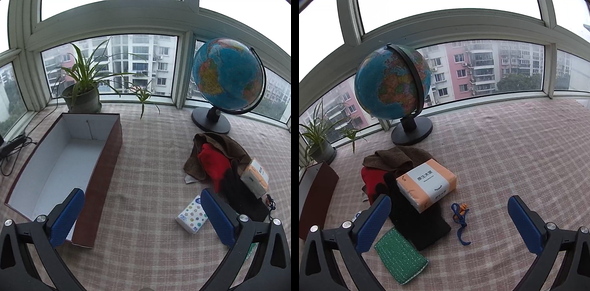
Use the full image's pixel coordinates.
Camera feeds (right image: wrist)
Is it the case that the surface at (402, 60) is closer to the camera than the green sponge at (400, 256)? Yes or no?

No.

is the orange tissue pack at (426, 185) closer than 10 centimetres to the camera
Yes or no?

No.

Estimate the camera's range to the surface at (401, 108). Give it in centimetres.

35.3 centimetres.

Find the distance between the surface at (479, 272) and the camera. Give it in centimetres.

16.1 centimetres.

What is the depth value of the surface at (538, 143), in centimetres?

36.2 centimetres.

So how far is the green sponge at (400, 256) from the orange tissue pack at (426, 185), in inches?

6.3 inches.

